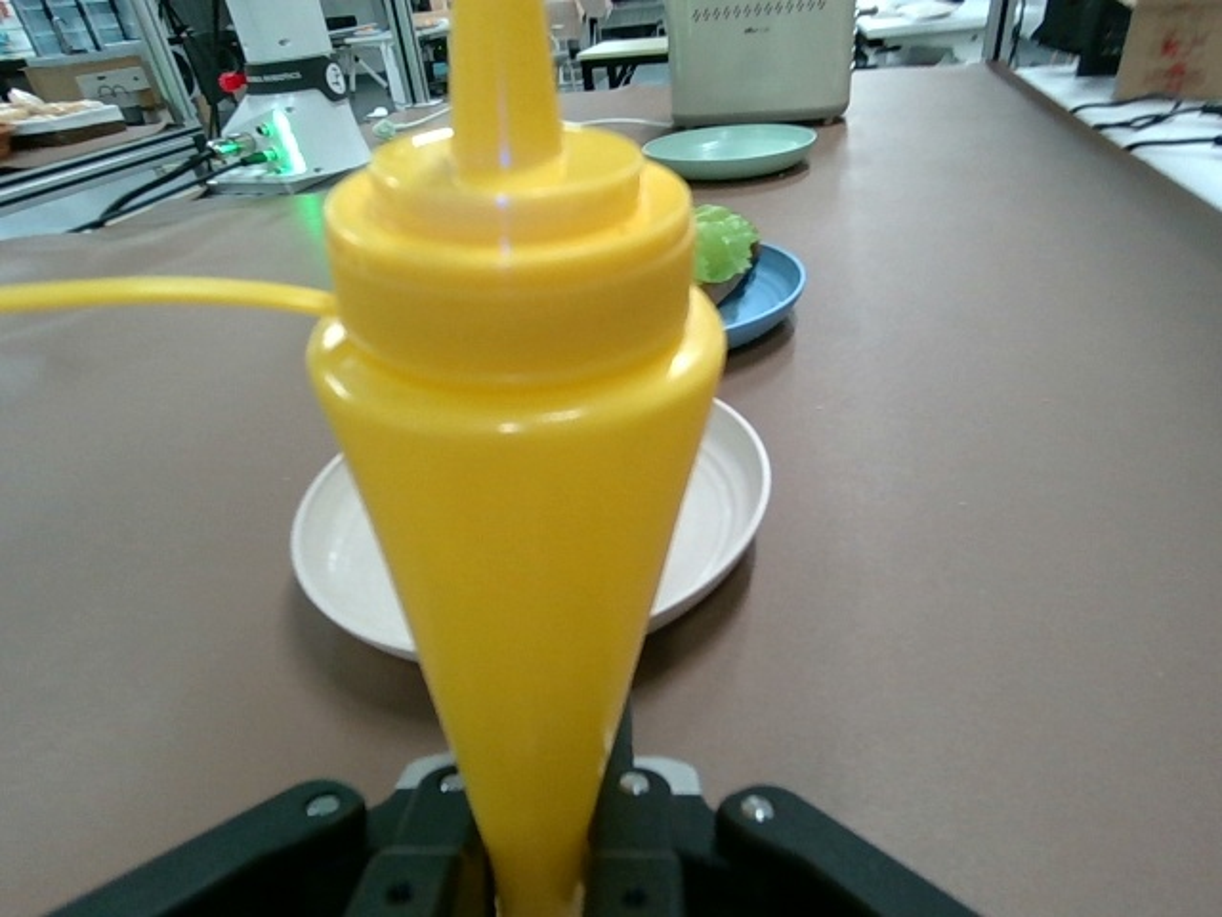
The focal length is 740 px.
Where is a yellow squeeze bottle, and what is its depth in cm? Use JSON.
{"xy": [516, 363], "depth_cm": 7.3}
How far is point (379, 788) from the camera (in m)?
0.23
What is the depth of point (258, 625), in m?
0.29
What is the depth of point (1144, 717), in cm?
22.3
